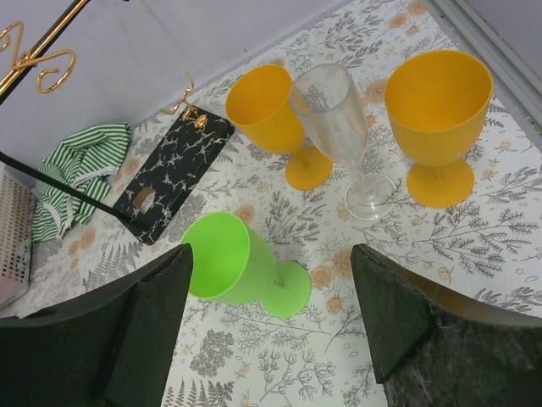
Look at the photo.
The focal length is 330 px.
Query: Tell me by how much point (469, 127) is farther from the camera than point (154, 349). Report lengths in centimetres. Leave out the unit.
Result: 16
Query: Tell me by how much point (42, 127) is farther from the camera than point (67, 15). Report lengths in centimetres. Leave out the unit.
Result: 32
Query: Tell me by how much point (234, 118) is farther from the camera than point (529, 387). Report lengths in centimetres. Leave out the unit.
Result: 33
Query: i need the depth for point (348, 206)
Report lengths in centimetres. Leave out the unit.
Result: 44
